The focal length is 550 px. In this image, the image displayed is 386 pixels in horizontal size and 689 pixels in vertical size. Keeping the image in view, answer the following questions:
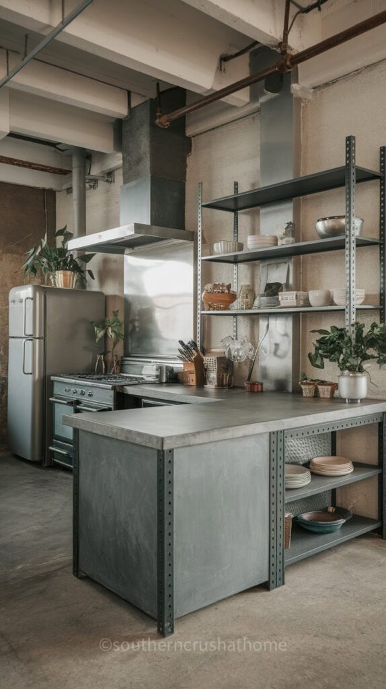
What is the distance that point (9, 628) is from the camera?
2.44 m

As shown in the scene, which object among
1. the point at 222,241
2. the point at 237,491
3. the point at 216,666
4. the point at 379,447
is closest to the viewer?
the point at 216,666

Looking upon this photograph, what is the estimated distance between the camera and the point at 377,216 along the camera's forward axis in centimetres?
372

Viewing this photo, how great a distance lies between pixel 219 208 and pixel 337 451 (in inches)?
86.6

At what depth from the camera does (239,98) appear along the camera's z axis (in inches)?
171

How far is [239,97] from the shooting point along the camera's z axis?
14.3 feet

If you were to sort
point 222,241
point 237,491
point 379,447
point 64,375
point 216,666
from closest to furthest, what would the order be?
point 216,666
point 237,491
point 379,447
point 222,241
point 64,375

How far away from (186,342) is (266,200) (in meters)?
1.55

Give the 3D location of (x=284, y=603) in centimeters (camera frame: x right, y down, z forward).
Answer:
(44, 126, 266)

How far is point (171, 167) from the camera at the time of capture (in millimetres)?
5152

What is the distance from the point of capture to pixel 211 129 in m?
4.99

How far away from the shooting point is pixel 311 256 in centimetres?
416

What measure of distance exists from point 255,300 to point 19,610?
2.82 m

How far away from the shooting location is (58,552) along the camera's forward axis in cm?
333

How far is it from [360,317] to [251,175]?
1639mm

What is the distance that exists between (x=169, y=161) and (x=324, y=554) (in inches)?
143

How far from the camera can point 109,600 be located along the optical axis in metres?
2.70

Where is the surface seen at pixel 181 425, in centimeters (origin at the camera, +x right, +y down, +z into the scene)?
(-5, 38, 259)

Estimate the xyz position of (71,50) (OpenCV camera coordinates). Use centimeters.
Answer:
(-100, -241, 449)

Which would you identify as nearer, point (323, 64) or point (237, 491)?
point (237, 491)

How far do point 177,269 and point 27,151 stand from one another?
2.69m

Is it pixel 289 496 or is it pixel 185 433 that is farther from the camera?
pixel 289 496

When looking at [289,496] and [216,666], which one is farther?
[289,496]
